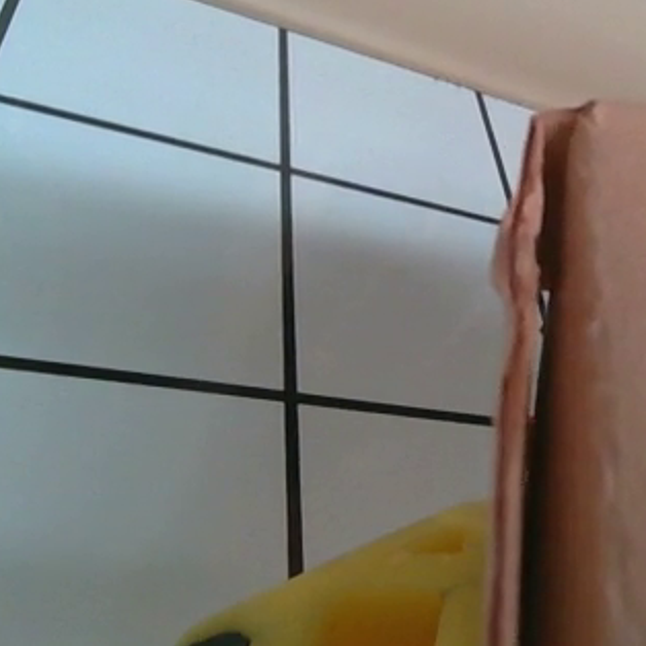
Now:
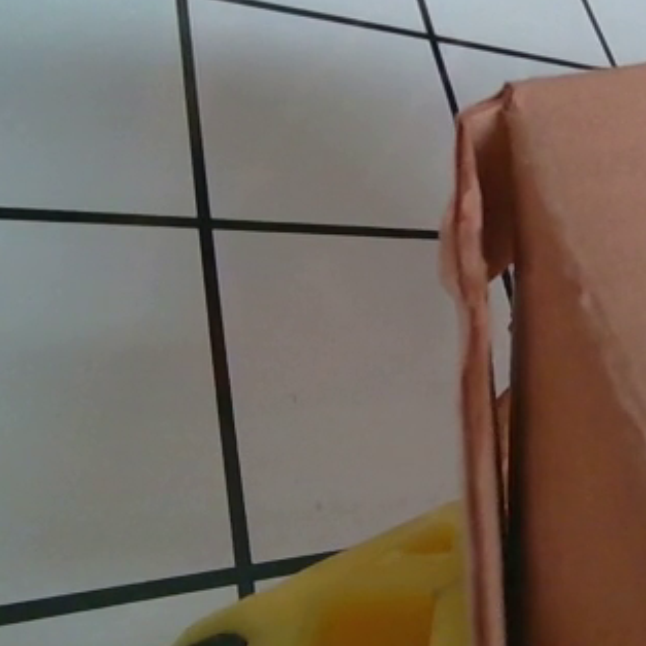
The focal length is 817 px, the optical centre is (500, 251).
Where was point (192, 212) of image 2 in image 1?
[280, 385]
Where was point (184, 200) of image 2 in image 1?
[273, 372]
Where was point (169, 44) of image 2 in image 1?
[271, 219]
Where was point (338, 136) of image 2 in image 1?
[426, 318]
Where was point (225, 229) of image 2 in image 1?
[310, 405]
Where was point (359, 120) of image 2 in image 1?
[446, 303]
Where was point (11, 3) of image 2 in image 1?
[129, 173]
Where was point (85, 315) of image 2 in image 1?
[162, 487]
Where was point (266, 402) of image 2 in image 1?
hidden
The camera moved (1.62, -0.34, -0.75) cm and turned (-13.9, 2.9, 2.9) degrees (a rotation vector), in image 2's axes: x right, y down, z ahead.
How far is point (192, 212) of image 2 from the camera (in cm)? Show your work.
Match in image 1: (280, 385)
Lens distortion: small
Corrected for the turn = (280, 385) rotated by (13.9, -2.9, -2.9) degrees = (240, 198)
Parallax in x = 240 − 192 = 48 px
Pixels from centre = 240 − 500 = -260 px
Depth = (focal length × move right − pixels from centre × move ahead) ÷ parallax = (817 × 1.62 − (-260) × (-0.75)) ÷ 48 = (1323.54 − 195) ÷ 48 = 1128.54 ÷ 48 = 23.5 cm
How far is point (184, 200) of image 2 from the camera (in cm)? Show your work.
Match in image 1: (273, 372)
Lens distortion: small
Corrected for the turn = (273, 372) rotated by (13.9, -2.9, -2.9) degrees = (231, 186)
Parallax in x = 231 − 184 = 47 px
Pixels from centre = 231 − 500 = -269 px
Depth = (focal length × move right − pixels from centre × move ahead) ÷ parallax = (817 × 1.62 − (-269) × (-0.75)) ÷ 47 = (1323.54 − 201.75) ÷ 47 = 1121.79 ÷ 47 = 23.9 cm
